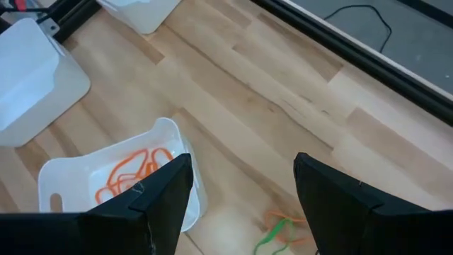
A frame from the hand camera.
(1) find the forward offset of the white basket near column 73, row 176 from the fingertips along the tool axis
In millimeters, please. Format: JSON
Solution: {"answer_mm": 193}
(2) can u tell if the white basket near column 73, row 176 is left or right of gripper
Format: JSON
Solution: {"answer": "left"}
